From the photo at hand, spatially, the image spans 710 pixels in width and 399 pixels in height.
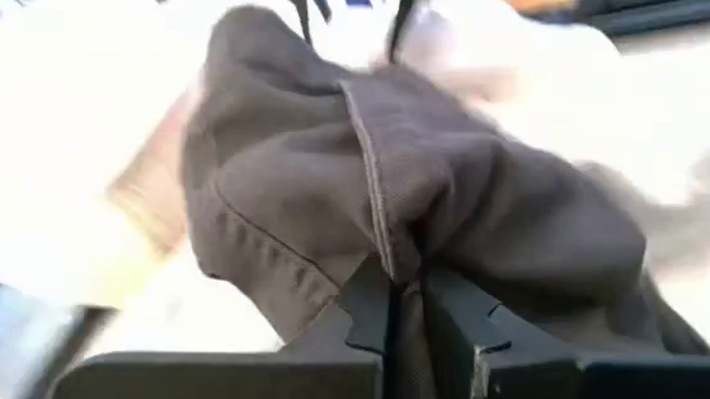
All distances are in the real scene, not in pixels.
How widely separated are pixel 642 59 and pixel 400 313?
53.2 cm

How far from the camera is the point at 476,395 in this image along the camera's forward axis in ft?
0.180

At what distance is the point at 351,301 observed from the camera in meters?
0.076

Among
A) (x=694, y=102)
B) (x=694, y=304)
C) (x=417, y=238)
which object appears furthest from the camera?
(x=694, y=102)

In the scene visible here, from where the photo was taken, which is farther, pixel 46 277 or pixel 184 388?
pixel 46 277

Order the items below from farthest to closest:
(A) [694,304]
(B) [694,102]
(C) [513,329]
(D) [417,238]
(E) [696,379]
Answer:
(B) [694,102]
(A) [694,304]
(D) [417,238]
(C) [513,329]
(E) [696,379]

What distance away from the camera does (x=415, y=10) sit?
0.954 ft

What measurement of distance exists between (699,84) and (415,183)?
487 millimetres

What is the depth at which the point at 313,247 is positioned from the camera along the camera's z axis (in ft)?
0.337

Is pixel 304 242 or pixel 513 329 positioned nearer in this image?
pixel 513 329

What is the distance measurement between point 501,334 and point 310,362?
0.039 metres

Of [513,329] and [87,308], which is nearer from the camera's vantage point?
[513,329]

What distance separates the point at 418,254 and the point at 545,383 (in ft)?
0.179

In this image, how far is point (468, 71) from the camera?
34.5cm

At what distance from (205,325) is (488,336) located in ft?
1.325

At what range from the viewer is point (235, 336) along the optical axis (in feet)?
1.290

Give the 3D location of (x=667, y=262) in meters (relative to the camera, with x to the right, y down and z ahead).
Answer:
(0.239, 0.048, 0.313)

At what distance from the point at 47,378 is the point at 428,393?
0.535m

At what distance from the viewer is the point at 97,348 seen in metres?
0.452

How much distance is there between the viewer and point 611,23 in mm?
524

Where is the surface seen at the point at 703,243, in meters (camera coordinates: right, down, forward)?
(0.261, 0.033, 0.308)

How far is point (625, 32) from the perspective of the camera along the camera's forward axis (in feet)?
1.686

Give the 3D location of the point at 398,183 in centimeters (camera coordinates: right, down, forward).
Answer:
(0.9, -0.3, 8.8)
